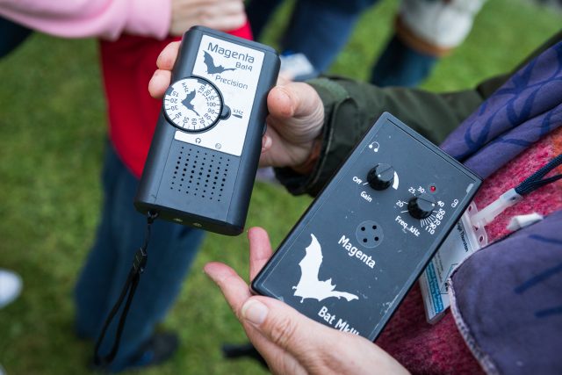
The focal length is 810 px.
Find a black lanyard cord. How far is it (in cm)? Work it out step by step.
Location: (124, 292)
Edges: (101, 364), (155, 213)
Size in pixels = sqrt((155 - 101)^2 + (364 - 213)^2) = 160 px
Actual size: about 9.9 cm
Depth = focal length * actual size / size in pixels = 810 * 9.9 / 160 = 50.1 cm
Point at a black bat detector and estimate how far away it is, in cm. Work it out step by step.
Location: (202, 147)
Edges: (104, 366), (244, 39)
Size in pixels = sqrt((244 - 104)^2 + (366 - 39)^2) = 356 px
Actual size: about 22.1 cm
Depth = focal length * actual size / size in pixels = 810 * 22.1 / 356 = 50.3 cm
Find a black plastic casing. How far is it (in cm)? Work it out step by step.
Location: (368, 233)
Edges: (301, 312), (436, 124)
Size in pixels = sqrt((436 - 301)^2 + (312 - 124)^2) = 231 px
Actual size: about 13.6 cm
Depth = focal length * actual size / size in pixels = 810 * 13.6 / 231 = 47.7 cm
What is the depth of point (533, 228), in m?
0.42
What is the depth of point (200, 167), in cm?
49.3
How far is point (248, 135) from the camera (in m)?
0.51
